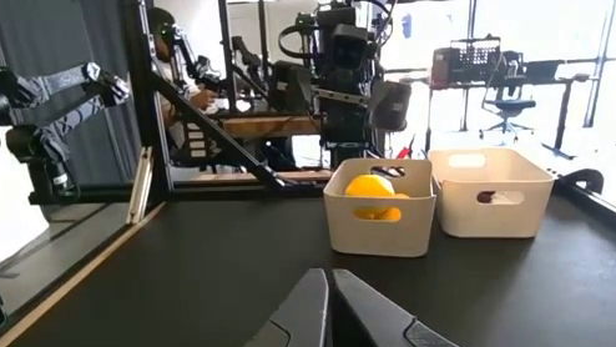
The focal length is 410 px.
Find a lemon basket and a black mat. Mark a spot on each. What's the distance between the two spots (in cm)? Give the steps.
Lemon basket: pixel (380, 225), depth ≈ 51.1 cm
Black mat: pixel (212, 270), depth ≈ 51.6 cm
Offset across the image ≈ 22.0 cm
Depth offset = 51.6 − 51.1 = 0.5 cm
Distance = √(offset across the image² + depth offset²) = √(22.0² + 0.5²) = 22.0 cm
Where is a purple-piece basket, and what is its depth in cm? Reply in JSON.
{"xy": [490, 199], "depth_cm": 54.0}
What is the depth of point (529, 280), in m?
0.44
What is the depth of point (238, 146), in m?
0.77
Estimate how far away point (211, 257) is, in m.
0.55
